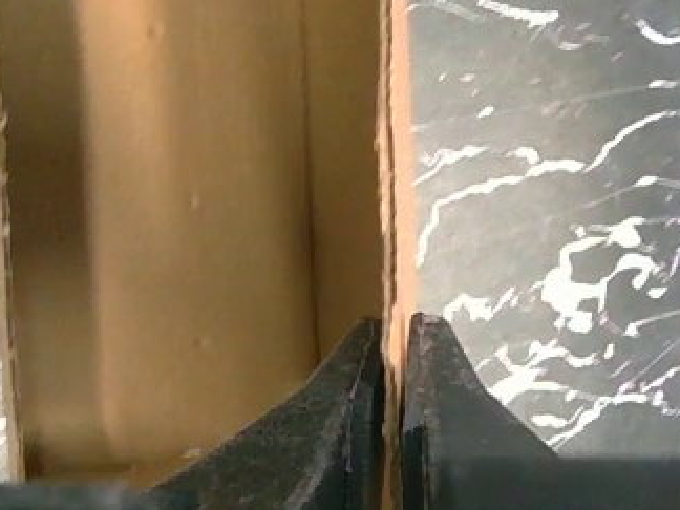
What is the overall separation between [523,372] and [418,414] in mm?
216

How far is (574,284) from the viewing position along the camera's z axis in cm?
30.4

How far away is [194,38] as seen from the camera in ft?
0.86

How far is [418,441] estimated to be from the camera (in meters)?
0.09

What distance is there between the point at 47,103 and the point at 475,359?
153mm

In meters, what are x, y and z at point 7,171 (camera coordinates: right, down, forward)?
(-0.089, -0.023, 0.257)

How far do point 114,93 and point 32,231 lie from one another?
0.04m

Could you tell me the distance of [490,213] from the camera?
11.64 inches

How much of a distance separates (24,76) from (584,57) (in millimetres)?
172

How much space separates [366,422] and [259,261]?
0.18 metres

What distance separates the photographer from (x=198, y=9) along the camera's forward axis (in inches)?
10.25

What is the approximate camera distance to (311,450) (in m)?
0.09

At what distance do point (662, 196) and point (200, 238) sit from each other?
157 mm

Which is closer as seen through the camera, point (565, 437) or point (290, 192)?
point (290, 192)

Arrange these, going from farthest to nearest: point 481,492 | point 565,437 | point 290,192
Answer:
point 565,437, point 290,192, point 481,492

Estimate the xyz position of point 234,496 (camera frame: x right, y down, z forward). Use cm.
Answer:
(-0.9, 2.0, 7.8)

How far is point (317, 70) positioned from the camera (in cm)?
26.8

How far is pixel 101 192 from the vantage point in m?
0.26

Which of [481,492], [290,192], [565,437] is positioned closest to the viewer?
[481,492]

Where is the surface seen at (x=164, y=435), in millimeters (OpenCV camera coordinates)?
(-50, 53, 275)

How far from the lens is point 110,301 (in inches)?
10.51

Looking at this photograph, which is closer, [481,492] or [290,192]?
[481,492]
